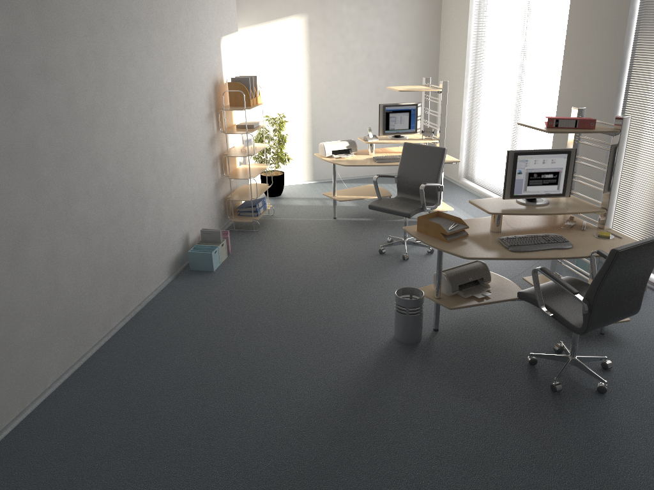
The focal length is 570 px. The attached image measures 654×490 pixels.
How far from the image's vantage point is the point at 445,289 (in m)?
4.25

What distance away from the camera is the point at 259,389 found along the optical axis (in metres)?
3.69

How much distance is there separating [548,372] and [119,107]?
3665 millimetres

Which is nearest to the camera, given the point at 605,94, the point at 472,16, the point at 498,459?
the point at 498,459

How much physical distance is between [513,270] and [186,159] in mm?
3312

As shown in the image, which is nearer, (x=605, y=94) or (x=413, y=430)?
(x=413, y=430)

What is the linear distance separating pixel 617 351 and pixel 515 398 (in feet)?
3.34

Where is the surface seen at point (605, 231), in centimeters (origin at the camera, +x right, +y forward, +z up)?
(206, 419, 10)

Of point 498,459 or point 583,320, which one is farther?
point 583,320

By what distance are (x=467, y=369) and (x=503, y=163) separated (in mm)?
3948

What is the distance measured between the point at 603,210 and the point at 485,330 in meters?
1.23

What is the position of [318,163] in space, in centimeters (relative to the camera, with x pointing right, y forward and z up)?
(-13, 835, 121)

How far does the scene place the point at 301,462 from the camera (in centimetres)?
307

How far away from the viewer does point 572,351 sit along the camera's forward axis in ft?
12.2

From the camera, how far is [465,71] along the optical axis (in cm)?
761

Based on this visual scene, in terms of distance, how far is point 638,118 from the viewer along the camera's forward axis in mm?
4964

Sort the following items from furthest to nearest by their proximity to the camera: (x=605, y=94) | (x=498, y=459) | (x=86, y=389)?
1. (x=605, y=94)
2. (x=86, y=389)
3. (x=498, y=459)

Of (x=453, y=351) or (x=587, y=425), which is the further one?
(x=453, y=351)

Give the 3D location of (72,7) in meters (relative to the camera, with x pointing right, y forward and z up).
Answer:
(-1.68, 3.74, 1.57)

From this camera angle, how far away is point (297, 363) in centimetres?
396

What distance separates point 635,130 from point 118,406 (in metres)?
4.75

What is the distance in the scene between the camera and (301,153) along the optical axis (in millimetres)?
8237

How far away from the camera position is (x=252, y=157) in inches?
317
